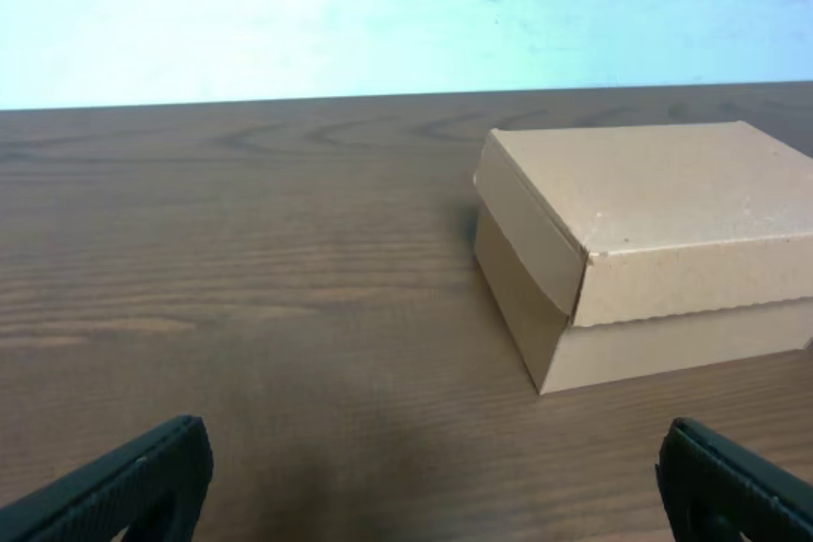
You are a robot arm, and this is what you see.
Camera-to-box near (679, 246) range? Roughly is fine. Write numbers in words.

Two hundred nineteen millimetres.

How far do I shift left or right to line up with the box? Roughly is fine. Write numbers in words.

One hundred twelve millimetres right.

